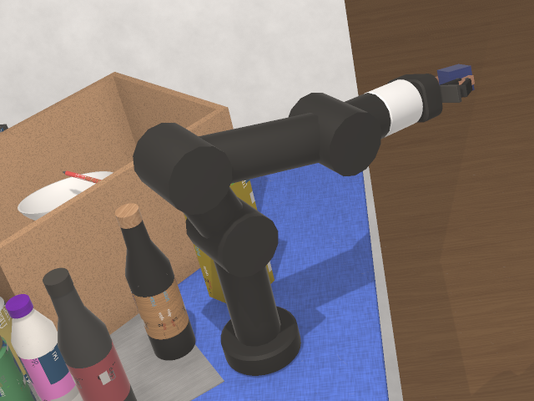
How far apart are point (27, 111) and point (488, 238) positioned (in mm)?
1511

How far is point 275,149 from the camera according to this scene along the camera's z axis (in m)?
0.897

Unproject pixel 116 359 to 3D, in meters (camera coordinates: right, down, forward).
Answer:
(-0.182, 0.192, 0.965)

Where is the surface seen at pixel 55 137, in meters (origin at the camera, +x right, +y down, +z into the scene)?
(-0.352, -0.105, 1.328)

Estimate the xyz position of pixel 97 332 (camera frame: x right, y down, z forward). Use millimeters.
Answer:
(-198, 154, 931)

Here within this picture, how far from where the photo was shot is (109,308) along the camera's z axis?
1.139 metres

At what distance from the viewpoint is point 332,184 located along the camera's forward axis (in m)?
1.367

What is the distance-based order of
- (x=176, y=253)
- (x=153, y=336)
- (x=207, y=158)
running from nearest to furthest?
(x=207, y=158) < (x=153, y=336) < (x=176, y=253)

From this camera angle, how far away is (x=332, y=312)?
1.103 m

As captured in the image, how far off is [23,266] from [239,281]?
0.284 meters

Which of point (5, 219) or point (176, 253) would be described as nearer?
point (176, 253)

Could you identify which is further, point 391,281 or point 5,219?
point 391,281

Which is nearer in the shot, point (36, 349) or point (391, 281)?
point (36, 349)

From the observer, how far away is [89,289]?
1.104m

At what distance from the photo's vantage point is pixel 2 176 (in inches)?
50.45

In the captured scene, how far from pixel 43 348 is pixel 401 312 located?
145.8cm

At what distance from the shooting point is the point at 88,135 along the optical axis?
1372mm

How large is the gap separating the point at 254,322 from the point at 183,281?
24.9 centimetres

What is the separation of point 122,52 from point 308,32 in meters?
0.340

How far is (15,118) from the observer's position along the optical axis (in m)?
1.537

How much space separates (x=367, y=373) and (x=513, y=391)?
111.6 centimetres

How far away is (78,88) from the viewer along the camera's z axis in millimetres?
1496

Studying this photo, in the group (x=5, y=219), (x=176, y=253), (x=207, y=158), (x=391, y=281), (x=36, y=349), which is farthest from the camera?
(x=391, y=281)
